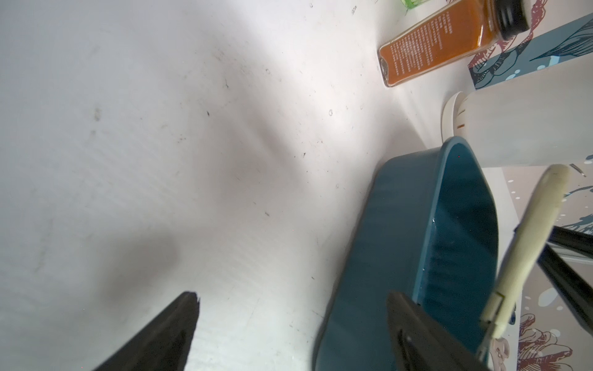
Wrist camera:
Distance of the shallow teal plastic storage box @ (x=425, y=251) from the lens, in meters? A rough figure will do. Leave out the unit.
0.13

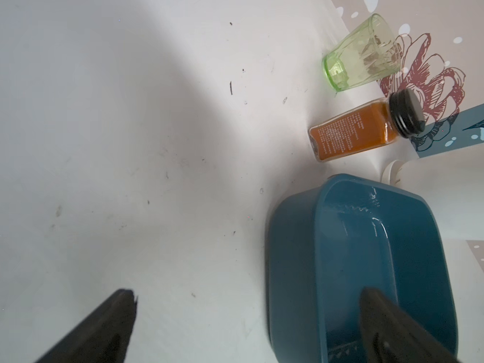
Distance of the orange spice bottle from the lens, in meters? A rough figure will do. Leave out the unit.
0.24

